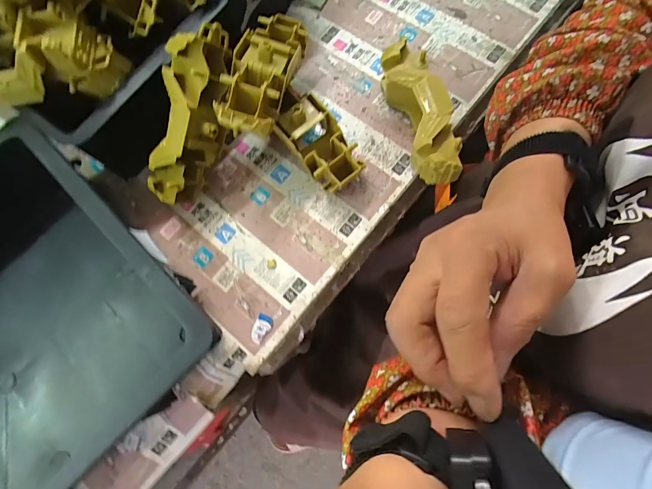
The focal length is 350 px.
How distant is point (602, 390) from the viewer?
0.203 metres

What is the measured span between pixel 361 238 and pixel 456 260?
8.25 inches

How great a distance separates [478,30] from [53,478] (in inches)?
26.54

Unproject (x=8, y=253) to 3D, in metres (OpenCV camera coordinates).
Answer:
(-0.402, 0.011, 0.437)

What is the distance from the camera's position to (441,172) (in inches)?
13.94

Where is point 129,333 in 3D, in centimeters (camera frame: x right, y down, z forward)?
(-20.9, 9.5, 36.9)

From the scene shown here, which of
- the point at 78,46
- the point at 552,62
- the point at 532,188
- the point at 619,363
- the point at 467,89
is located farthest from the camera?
the point at 467,89

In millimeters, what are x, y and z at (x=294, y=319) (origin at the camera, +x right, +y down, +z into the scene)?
(-33, 80, 368)

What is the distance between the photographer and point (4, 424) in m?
0.361

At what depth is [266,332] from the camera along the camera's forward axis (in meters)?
0.367

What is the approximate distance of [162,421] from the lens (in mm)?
354

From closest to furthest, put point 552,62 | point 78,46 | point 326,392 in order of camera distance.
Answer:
point 552,62 → point 78,46 → point 326,392

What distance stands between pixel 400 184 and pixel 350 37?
206 mm

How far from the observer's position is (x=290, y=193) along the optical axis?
40.7 cm

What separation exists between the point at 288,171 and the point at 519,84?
0.247m

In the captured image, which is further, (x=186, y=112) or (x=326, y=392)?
(x=326, y=392)

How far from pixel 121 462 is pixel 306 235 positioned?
298 millimetres

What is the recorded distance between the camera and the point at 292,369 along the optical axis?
0.550 meters

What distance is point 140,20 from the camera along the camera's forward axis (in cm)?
33.2

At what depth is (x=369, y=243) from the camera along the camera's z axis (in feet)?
1.283

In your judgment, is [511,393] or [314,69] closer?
[511,393]

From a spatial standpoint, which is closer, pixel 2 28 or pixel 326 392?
pixel 2 28

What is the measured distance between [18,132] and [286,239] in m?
0.280
